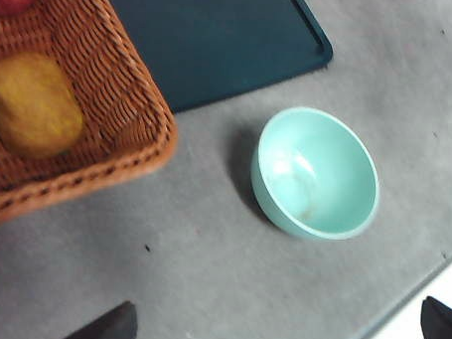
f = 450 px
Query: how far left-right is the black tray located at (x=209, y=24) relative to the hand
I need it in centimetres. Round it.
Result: 7 centimetres to the left.
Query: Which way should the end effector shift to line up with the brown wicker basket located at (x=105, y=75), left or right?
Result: Left.
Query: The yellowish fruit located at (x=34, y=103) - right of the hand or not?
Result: Nope.
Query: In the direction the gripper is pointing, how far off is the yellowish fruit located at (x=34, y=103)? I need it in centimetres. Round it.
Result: 19 centimetres.
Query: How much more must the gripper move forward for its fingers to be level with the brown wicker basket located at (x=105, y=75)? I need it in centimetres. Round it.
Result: 24 centimetres.
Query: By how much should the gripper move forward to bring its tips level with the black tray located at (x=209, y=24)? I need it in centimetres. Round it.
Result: 38 centimetres.
